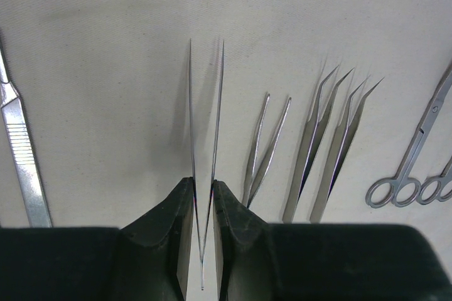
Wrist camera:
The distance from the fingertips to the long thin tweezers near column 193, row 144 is 2.5 centimeters.
